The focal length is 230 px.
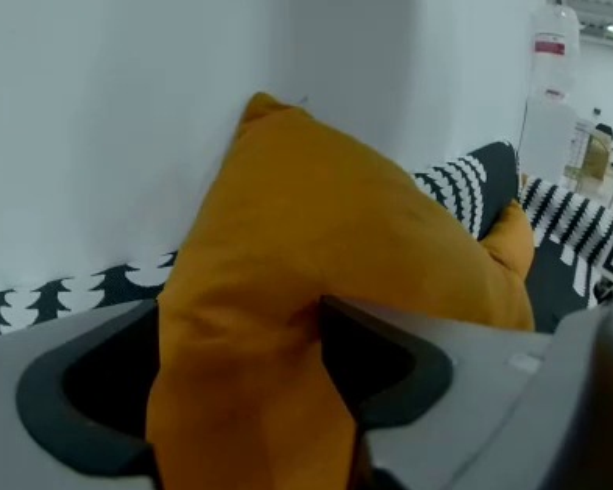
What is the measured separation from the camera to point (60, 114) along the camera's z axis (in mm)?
95

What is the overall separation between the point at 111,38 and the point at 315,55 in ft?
0.624

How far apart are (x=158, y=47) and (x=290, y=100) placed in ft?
0.433

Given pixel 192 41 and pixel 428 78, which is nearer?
pixel 192 41

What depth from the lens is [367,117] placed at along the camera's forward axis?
0.274m

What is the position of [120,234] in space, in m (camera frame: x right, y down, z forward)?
(-0.165, -0.002, 0.172)

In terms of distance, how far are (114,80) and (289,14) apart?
0.556 ft

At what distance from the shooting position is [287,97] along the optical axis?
20.0cm

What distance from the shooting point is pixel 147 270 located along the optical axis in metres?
0.185

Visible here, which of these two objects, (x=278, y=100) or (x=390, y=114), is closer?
(x=278, y=100)

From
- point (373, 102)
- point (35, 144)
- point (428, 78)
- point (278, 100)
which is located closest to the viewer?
point (35, 144)

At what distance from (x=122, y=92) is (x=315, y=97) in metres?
0.186

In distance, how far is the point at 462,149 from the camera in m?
0.496

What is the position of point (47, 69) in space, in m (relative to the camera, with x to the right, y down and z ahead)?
(-0.180, -0.117, 0.072)

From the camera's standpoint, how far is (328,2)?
0.549ft

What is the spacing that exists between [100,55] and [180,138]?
94 millimetres

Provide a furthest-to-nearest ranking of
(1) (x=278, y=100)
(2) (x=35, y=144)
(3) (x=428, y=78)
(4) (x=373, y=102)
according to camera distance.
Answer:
1. (3) (x=428, y=78)
2. (4) (x=373, y=102)
3. (1) (x=278, y=100)
4. (2) (x=35, y=144)

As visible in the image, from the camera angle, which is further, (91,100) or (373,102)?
(373,102)

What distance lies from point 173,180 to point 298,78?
157mm

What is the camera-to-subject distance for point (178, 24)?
0.112 metres

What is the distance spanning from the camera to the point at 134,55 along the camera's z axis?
0.107 meters

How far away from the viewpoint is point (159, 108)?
14.0 cm

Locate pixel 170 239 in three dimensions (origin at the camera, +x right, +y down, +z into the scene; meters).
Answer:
(-0.129, -0.001, 0.203)
